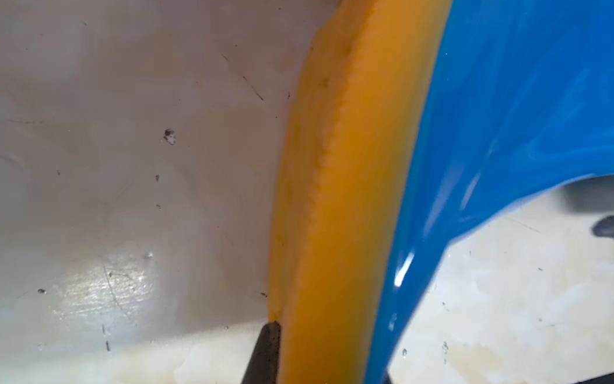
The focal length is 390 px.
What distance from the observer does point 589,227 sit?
0.17 m

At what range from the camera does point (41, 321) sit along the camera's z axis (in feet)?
0.43

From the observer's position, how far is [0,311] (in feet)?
0.42

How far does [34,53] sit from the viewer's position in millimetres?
113

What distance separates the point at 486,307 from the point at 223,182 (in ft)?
0.38

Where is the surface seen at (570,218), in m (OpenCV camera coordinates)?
(0.110, 0.009, 0.167)

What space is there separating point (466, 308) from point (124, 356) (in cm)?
12.8

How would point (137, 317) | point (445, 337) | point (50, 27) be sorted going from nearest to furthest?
point (50, 27) < point (137, 317) < point (445, 337)

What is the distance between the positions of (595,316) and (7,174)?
0.761 feet

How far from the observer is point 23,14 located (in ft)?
0.36

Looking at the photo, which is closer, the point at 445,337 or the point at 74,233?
the point at 74,233

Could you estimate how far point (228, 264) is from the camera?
0.458 feet

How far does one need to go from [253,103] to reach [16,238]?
0.08 meters

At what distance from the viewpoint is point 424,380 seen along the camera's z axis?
16.8 centimetres

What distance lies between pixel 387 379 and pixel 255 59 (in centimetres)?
9.4

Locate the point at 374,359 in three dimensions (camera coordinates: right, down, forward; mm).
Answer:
(10, 23, 65)

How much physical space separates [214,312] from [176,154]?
5.3 cm

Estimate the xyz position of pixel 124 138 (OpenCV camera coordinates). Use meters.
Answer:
(-0.058, -0.017, 0.124)

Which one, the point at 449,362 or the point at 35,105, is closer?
the point at 35,105

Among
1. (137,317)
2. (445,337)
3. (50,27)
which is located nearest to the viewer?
(50,27)

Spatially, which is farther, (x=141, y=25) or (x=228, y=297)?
(x=228, y=297)

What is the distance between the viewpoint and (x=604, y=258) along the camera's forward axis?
17.6 cm

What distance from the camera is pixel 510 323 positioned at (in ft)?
0.56
